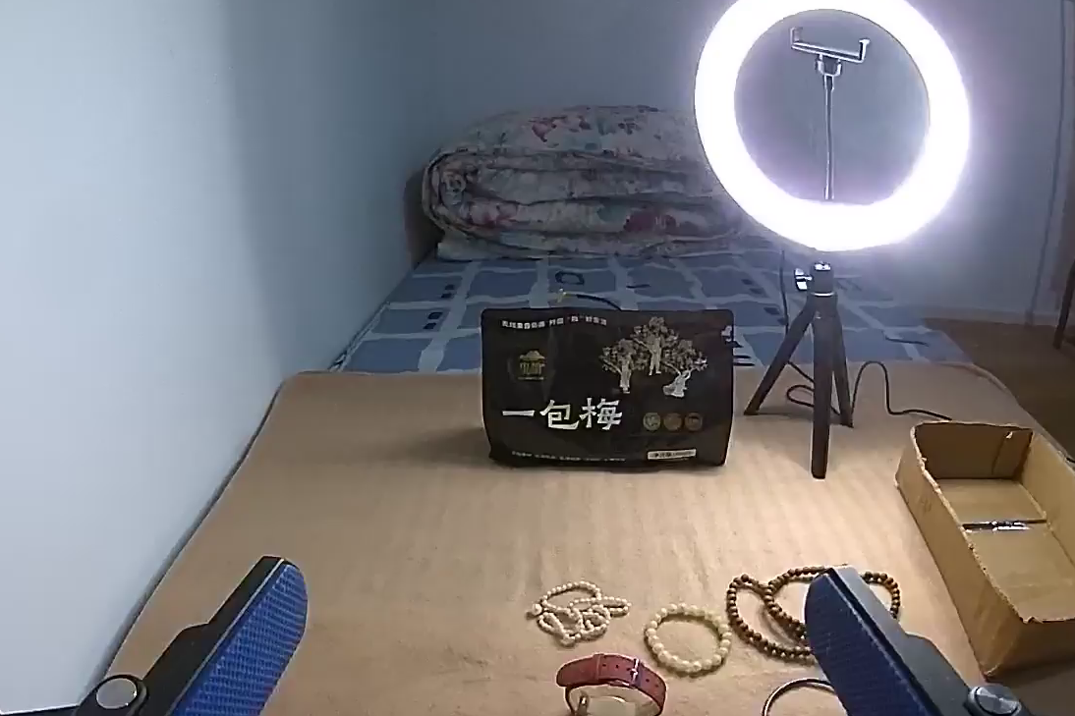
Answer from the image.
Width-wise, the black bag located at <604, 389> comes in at six inches.
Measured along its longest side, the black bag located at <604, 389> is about nine inches.
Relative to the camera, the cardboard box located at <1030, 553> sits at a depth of sixteen inches.
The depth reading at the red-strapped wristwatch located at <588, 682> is twelve inches.
